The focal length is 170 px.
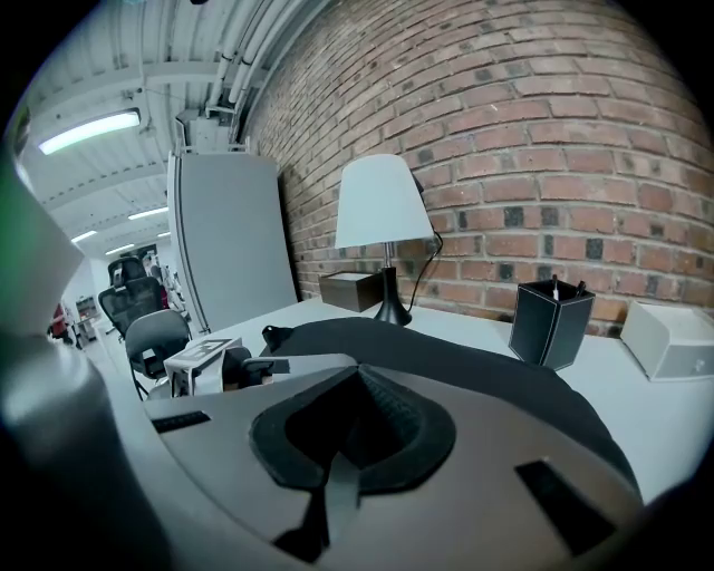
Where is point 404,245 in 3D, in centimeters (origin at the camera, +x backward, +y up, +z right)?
(-46.8, 11.0, 13.0)

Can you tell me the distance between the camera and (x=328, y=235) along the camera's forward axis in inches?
27.73

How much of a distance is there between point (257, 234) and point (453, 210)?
0.86 meters

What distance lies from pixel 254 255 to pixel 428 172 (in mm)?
833

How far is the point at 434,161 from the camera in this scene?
33.7 centimetres

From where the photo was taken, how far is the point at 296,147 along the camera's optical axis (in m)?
0.71

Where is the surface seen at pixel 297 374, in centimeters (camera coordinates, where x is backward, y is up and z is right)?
(-13.2, -7.8, -5.3)

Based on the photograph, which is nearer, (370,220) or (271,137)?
(370,220)

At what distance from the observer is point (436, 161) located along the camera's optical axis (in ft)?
1.10

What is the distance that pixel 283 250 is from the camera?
887 millimetres

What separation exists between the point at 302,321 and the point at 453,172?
0.56 m

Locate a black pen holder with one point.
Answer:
(550,323)

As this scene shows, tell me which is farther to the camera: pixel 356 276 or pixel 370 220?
pixel 356 276

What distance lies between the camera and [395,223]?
26.9 centimetres

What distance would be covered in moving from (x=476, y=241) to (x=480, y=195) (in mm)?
102

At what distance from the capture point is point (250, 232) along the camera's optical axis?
746mm

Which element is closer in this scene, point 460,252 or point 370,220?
point 370,220

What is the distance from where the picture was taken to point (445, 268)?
0.40m
